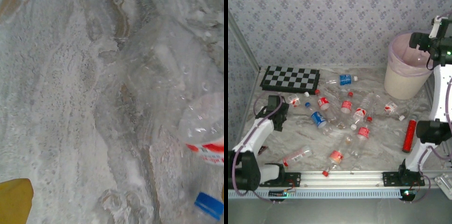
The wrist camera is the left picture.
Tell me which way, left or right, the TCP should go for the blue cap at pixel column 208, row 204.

right

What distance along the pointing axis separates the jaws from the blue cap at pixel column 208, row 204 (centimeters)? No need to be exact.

8

